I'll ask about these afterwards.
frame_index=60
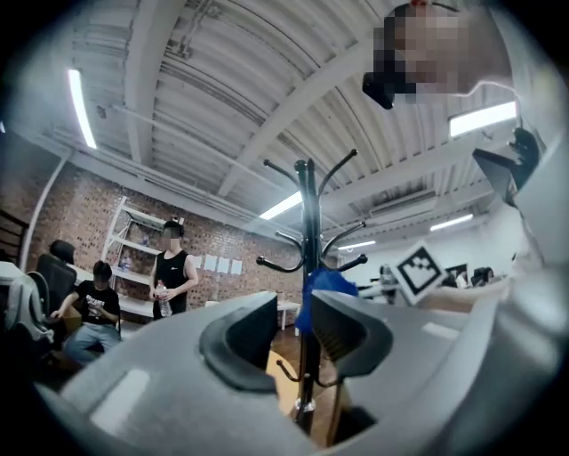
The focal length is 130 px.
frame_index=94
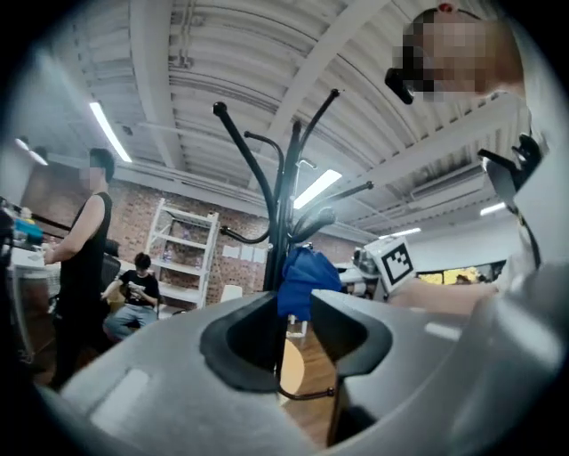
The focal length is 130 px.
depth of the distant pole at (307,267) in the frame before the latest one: 0.3 m.
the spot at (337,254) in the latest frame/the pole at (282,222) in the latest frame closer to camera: The pole at (282,222) in the latest frame.
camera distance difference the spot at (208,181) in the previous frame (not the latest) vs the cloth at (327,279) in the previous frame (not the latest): 2.1 m.
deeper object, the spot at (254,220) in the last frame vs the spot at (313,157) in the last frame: The spot at (254,220) in the last frame.
